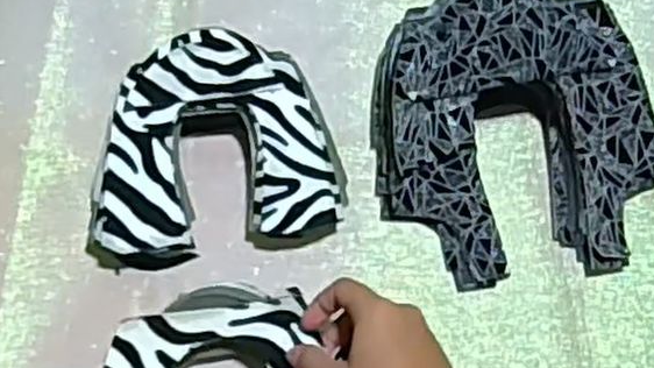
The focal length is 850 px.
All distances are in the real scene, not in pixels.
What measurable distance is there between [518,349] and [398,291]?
89mm

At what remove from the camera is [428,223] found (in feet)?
1.98

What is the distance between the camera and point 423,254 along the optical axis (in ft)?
1.97

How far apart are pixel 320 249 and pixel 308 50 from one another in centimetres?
16.9

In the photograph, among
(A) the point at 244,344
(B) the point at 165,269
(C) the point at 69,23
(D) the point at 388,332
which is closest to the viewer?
(D) the point at 388,332

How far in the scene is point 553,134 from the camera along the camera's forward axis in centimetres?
62.0

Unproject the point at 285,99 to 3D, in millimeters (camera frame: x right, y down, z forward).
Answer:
(-28, -59, 600)

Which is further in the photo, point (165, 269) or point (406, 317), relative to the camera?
point (165, 269)

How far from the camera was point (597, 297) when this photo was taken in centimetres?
58.2

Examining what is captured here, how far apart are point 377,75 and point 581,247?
0.20 metres

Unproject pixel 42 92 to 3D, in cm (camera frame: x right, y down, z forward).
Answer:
(-21.4, -7.0, 66.8)

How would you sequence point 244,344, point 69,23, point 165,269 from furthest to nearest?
1. point 69,23
2. point 165,269
3. point 244,344

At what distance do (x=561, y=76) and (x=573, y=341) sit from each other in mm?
182

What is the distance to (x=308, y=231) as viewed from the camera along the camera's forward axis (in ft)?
1.96

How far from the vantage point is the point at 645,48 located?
0.67 metres

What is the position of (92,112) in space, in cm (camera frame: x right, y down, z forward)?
(-17.6, -5.5, 66.6)

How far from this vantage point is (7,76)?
0.67 m

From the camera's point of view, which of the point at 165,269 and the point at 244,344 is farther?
the point at 165,269

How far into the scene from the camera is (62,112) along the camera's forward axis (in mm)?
663

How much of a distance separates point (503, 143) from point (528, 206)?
0.178 feet

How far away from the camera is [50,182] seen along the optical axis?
63.9 cm

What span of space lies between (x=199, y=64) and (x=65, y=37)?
147 millimetres
